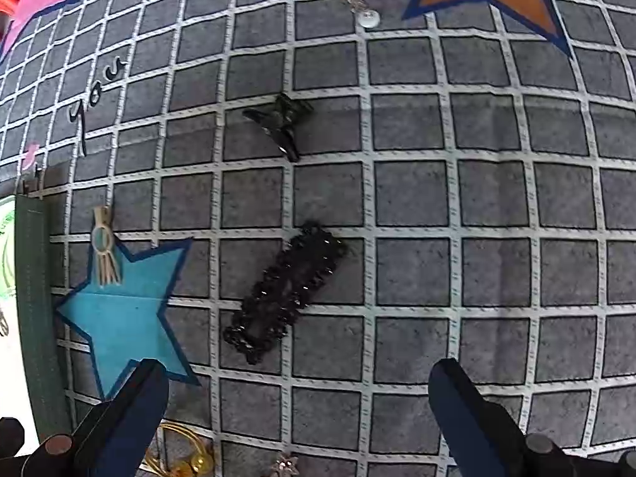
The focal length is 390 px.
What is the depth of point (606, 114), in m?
0.154
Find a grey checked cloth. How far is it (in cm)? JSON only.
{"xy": [551, 221], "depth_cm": 16.4}
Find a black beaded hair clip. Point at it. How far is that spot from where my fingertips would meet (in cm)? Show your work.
Where the fingertips would meet: pixel (300, 370), depth ≈ 12.9 cm
Black beaded hair clip: pixel (312, 255), depth ≈ 19.4 cm
Ahead = object depth - fingertip depth = 19.4 - 12.9 = 6.5 cm
Right of the fingertips ≈ 0.7 cm
Down from the fingertips ≈ -4.1 cm
Total distance = sqrt(ahead^2 + right^2 + down^2) = sqrt(6.5^2 + 0.7^2 + (-4.1)^2) = 7.7 cm
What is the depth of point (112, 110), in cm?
24.6
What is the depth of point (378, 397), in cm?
18.5
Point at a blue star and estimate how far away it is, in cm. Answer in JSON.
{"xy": [123, 323], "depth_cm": 23.2}
